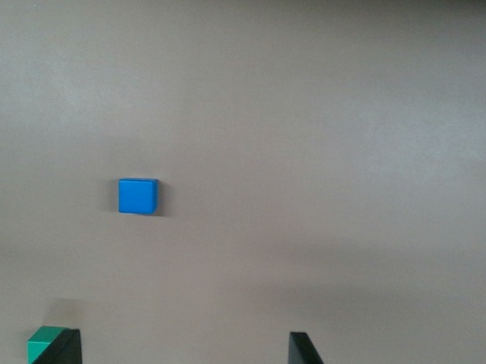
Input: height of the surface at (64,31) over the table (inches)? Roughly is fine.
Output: 0 inches.
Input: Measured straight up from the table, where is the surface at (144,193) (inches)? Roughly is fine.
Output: 2 inches.
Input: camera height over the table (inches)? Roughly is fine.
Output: 22 inches.
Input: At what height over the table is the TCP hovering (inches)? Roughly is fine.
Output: 16 inches.
